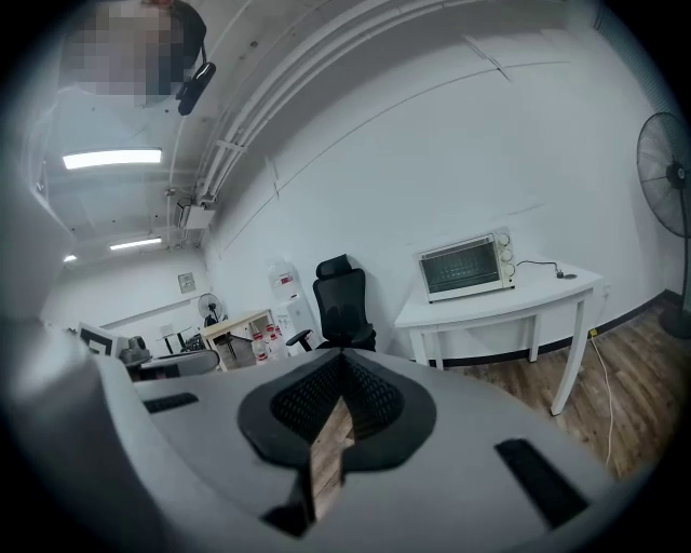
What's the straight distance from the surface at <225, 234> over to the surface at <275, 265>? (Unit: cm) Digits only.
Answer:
212.9
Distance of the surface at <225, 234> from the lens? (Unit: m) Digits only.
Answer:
2.828
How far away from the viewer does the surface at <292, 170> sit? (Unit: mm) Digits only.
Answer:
1577
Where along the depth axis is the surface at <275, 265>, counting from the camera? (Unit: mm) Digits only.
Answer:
1697
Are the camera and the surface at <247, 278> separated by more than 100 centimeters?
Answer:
Yes
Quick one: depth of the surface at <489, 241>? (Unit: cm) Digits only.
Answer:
51.5
